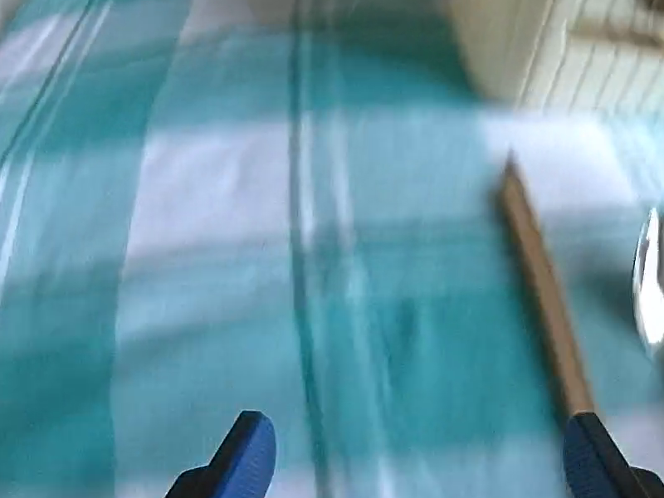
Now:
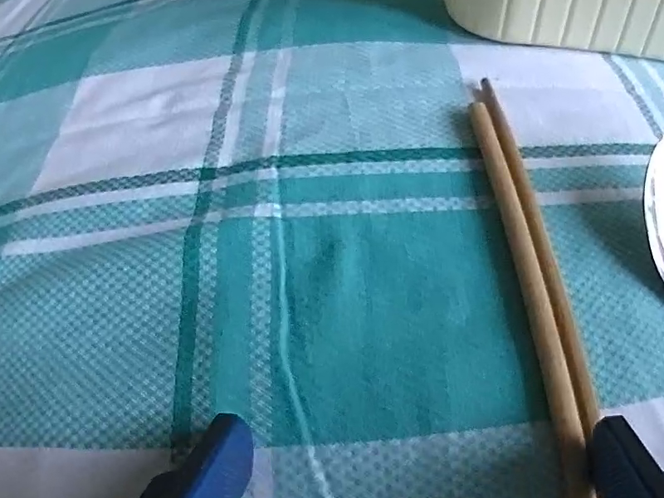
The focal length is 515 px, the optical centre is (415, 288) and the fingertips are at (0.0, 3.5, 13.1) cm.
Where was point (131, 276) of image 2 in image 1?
[252, 343]
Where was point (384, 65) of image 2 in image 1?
[427, 136]
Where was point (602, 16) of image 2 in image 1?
[604, 87]
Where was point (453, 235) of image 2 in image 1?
[496, 297]
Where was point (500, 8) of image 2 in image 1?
[520, 82]
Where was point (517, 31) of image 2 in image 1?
[533, 99]
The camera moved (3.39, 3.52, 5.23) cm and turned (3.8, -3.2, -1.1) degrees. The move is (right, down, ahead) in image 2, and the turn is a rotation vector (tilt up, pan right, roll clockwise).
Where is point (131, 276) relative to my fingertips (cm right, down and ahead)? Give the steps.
In image 1: (252, 343)
Lens distortion: too large to triangulate
Depth by eye ≈ 14.0 cm
Right of the camera ≈ -8.7 cm
Down from the camera ≈ -0.4 cm
Offset = (right, down, depth) − fingertips = (-8.7, -0.4, 14.0) − (0.0, 3.5, 13.1) = (-8.7, -3.9, 0.9) cm
Between the fingers? no
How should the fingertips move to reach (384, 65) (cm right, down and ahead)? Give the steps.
In image 1: (427, 136)
Lens distortion: too large to triangulate
Depth by eye ≈ 20.2 cm
Right of the camera ≈ -1.3 cm
Down from the camera ≈ -9.4 cm
Offset = (right, down, depth) − fingertips = (-1.3, -9.4, 20.2) − (0.0, 3.5, 13.1) = (-1.3, -12.9, 7.1) cm
Between the fingers? no
